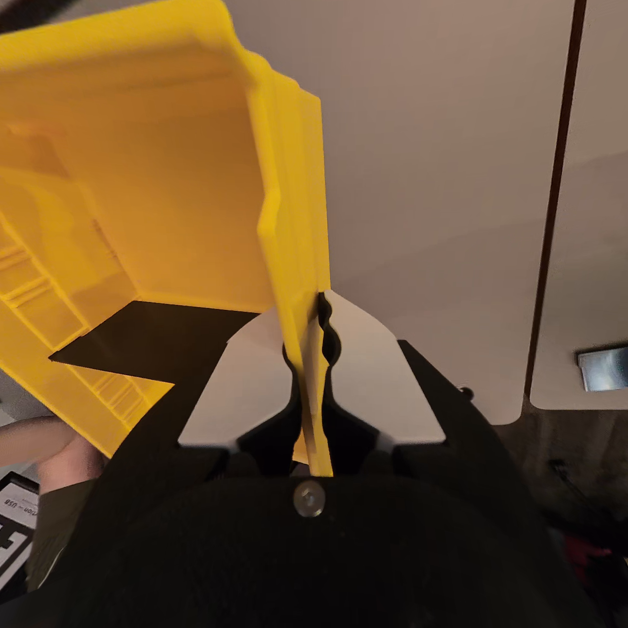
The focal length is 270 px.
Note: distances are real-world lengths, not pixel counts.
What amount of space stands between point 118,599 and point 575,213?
0.392 metres

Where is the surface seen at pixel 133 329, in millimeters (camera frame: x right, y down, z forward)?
(-136, 11, 201)

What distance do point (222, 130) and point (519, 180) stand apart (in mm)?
256

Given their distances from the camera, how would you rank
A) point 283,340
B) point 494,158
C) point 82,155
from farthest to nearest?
point 494,158, point 82,155, point 283,340

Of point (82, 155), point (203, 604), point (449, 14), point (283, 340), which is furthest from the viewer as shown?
point (449, 14)

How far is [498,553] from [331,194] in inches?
11.37

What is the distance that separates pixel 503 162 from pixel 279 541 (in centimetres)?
31.2

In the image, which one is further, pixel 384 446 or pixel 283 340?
pixel 283 340

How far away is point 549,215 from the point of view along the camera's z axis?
0.267m

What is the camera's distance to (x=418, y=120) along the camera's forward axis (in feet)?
0.771

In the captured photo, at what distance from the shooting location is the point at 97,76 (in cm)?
8.6

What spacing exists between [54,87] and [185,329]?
13.7 centimetres

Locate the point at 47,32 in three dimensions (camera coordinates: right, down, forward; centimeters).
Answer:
(-6.7, -7.1, 6.6)

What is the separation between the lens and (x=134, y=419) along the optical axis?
0.832ft

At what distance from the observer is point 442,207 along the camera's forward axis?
10.47 inches

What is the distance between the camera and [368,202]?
277mm

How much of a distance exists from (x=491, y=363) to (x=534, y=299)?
0.096m

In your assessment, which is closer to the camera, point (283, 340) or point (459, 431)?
point (459, 431)

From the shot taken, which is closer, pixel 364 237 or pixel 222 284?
pixel 222 284

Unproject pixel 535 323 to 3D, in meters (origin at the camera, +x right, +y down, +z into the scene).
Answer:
(0.277, 0.012, 0.336)

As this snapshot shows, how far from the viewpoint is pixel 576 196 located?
0.843ft

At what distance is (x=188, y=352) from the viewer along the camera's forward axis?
0.575ft

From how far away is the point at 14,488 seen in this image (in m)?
0.848
